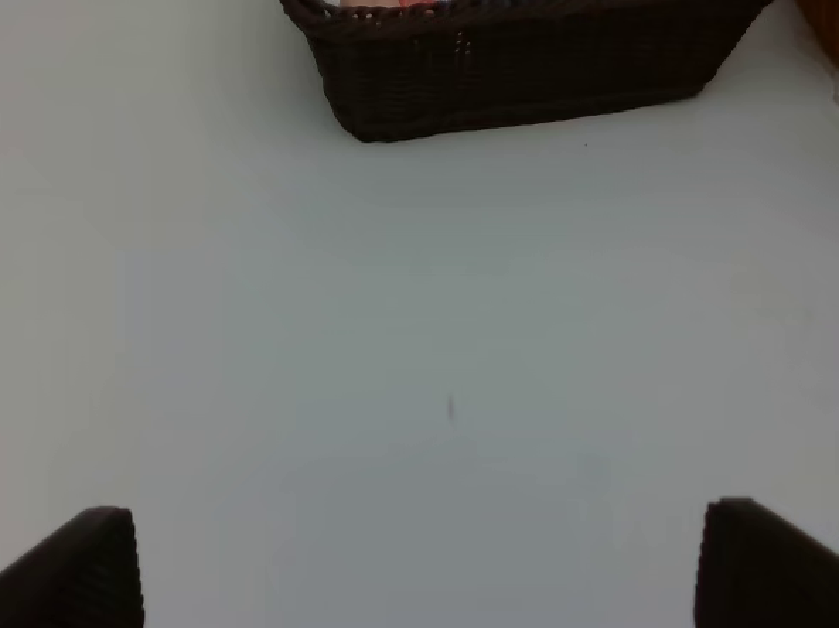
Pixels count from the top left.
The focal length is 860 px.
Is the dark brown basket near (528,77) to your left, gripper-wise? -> No
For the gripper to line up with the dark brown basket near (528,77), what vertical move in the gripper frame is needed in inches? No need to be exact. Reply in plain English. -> Aligning the fingers with the dark brown basket near (528,77), as seen in the wrist camera, takes a vertical move of 1 in up.
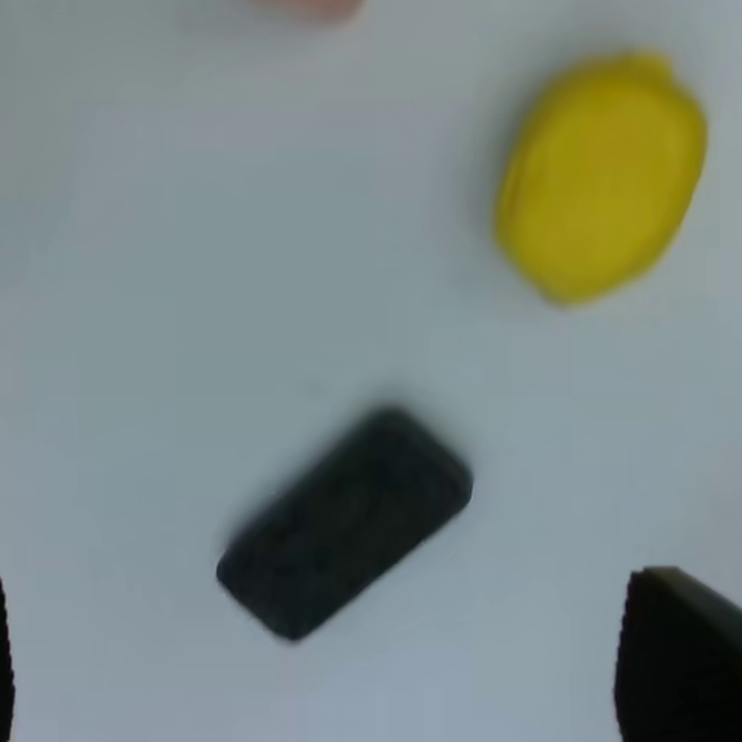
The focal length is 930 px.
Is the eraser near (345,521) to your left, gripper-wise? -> No
